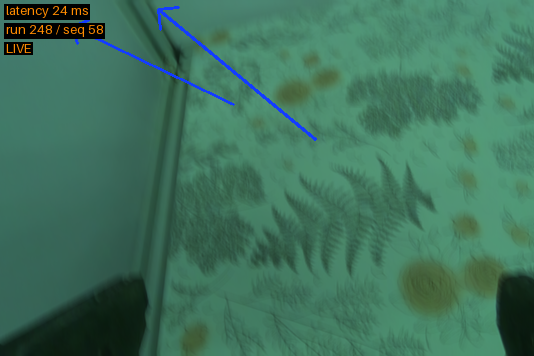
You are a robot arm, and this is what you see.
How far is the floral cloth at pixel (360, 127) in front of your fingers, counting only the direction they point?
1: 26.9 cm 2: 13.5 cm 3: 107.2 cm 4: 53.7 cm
1
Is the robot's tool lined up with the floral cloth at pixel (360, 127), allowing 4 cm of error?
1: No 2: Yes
1
